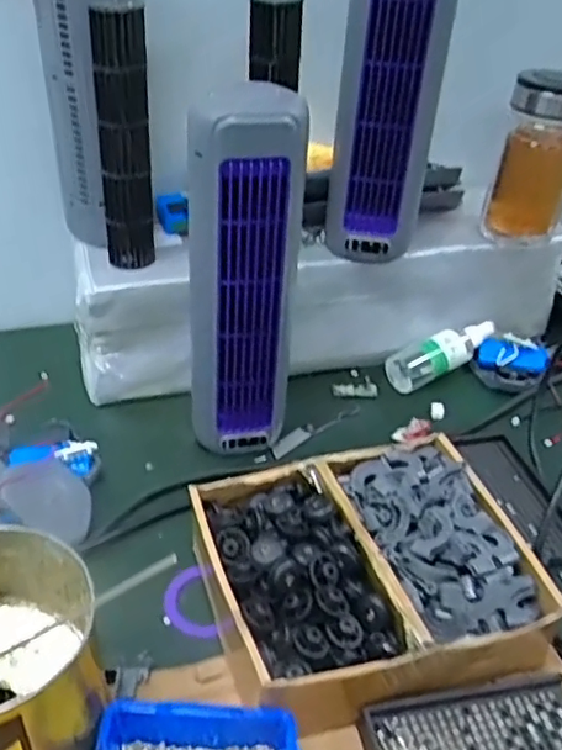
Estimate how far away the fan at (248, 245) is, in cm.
56.7
